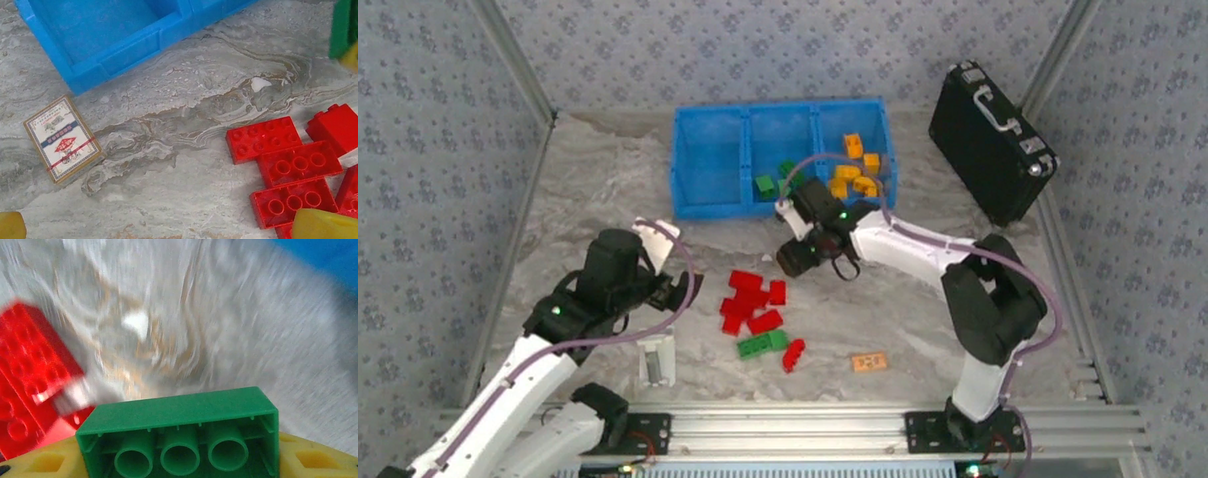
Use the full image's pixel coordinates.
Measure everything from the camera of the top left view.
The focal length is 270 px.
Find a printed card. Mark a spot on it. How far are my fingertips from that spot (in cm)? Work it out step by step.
Where the fingertips would meet: pixel (157, 226), depth ≈ 9.3 cm
Printed card: pixel (62, 138), depth ≈ 28.9 cm
Forward = object depth - fingertip depth = 28.9 - 9.3 = 19.6 cm
Right of the fingertips ≈ -9.9 cm
Down from the fingertips ≈ -2.0 cm
Distance = √(forward² + right² + down²) = √(19.6² + (-9.9)² + (-2.0)²) = 22.0 cm
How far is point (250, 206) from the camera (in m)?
0.254
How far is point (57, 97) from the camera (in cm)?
33.3
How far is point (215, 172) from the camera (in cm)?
27.1
